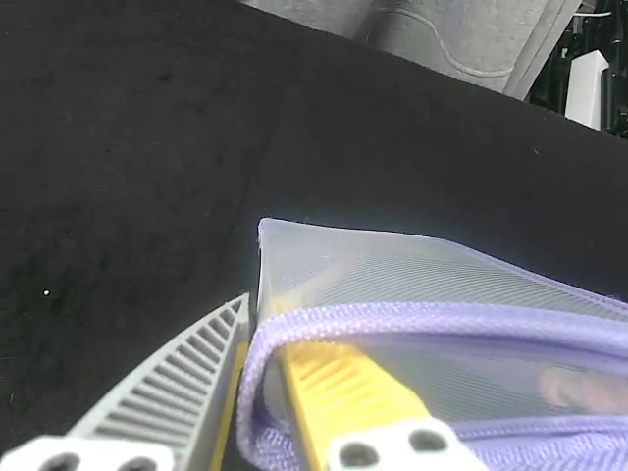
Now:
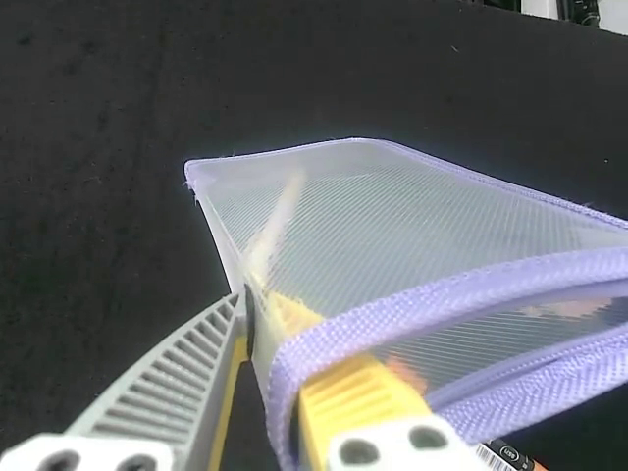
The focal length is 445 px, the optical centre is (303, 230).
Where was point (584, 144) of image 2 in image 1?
out of view
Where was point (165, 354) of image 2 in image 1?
on the gripper
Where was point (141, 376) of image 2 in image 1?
on the gripper
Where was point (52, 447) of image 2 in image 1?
on the gripper
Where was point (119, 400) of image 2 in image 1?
on the gripper
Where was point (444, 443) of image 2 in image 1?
on the gripper
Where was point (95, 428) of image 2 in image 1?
on the gripper
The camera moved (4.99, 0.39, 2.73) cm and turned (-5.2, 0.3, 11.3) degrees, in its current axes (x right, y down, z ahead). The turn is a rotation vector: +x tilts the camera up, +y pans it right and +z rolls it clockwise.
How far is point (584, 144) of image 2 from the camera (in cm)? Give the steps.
Match in image 1: out of view, so can't triangulate
Depth by eye ≈ 29.3 cm
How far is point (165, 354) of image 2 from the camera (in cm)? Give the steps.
Match in image 1: it moves with the camera, so can't triangulate
Depth by eye ≈ 9.8 cm
